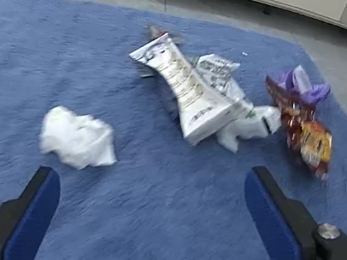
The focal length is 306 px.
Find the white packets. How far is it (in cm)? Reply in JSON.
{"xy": [192, 92], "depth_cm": 28.9}
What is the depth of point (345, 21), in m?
1.708
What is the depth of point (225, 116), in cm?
28.0
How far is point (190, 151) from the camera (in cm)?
29.1
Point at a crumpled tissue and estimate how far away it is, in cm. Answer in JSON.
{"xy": [77, 135], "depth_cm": 25.4}
